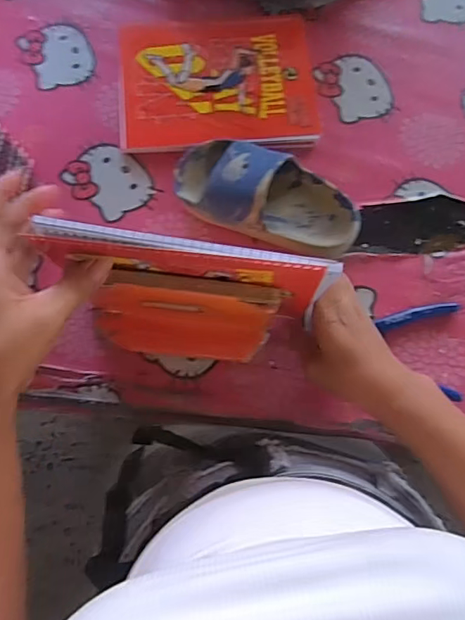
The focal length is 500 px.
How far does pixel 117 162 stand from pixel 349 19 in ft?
1.002

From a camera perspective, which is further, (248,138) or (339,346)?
(248,138)

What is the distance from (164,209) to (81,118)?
13.6 cm

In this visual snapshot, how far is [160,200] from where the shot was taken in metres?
0.486

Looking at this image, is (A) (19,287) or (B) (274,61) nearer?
(A) (19,287)

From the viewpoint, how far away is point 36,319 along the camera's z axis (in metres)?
0.299

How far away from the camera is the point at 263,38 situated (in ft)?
1.694

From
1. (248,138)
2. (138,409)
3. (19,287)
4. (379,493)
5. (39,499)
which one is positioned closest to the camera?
(19,287)

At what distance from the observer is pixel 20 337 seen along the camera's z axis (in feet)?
0.963

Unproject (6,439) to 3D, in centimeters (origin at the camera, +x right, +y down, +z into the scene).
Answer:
(-14.1, 8.0, 31.2)

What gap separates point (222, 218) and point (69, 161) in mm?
175

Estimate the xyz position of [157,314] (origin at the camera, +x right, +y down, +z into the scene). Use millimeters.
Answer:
(-70, 3, 459)

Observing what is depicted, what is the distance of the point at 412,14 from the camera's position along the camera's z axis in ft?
1.772

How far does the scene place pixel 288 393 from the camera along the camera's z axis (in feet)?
1.460

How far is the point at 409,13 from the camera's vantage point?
541 millimetres

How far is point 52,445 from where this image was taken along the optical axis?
50.50 inches

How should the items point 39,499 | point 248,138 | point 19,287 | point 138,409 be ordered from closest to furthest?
point 19,287 < point 138,409 < point 248,138 < point 39,499

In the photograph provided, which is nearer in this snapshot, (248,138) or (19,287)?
(19,287)

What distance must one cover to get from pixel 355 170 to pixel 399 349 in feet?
0.606

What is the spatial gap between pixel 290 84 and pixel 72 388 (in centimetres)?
37.1

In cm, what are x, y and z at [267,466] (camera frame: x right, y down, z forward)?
(2.6, 11.5, 37.2)

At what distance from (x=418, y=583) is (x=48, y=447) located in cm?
123.4

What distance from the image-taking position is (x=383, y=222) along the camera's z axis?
0.488 meters
